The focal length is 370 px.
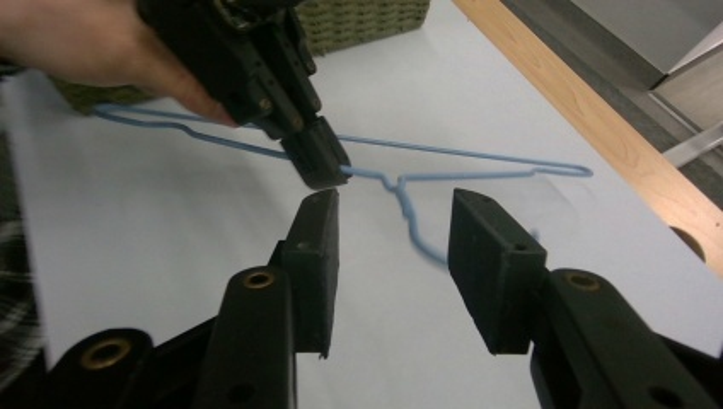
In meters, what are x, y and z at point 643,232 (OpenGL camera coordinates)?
(0.266, -0.027, -0.346)

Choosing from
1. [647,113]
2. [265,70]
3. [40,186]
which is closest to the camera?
[265,70]

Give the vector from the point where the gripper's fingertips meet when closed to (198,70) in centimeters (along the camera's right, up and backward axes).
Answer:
(-7.9, 6.5, -4.8)

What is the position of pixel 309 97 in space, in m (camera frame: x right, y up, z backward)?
(-0.028, 0.058, -0.203)

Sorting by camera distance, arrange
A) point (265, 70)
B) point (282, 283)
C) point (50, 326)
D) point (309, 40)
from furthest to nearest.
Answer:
1. point (309, 40)
2. point (50, 326)
3. point (265, 70)
4. point (282, 283)

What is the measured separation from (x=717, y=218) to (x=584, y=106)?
0.564 feet

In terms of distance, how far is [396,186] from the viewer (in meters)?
0.329

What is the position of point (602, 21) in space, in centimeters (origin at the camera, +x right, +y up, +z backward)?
(91.1, 68.9, -138.4)

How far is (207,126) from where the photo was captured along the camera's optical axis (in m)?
0.329

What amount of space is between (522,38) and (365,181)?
303 millimetres

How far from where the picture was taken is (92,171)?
29.5cm

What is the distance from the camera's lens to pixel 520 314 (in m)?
0.075

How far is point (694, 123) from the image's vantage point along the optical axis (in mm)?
1299

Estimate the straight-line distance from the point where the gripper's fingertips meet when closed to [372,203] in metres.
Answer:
0.207

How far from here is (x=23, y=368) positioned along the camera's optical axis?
23.1 cm

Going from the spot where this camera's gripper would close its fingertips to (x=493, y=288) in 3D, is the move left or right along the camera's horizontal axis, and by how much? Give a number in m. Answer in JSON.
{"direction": "right", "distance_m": 0.019}

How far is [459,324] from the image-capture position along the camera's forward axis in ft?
0.929

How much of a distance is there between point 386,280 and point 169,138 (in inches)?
8.65

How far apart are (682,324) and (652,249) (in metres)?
0.066

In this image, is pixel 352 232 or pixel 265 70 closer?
pixel 265 70

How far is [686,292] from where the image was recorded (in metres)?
0.324

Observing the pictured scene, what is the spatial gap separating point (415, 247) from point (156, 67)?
8.64 inches

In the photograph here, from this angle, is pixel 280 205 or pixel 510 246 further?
pixel 280 205

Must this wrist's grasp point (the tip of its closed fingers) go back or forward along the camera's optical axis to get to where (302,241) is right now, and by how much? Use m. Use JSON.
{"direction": "back", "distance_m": 0.036}

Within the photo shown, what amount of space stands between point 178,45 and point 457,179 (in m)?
0.255

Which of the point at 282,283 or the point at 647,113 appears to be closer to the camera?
the point at 282,283

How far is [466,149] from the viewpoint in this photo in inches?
14.19
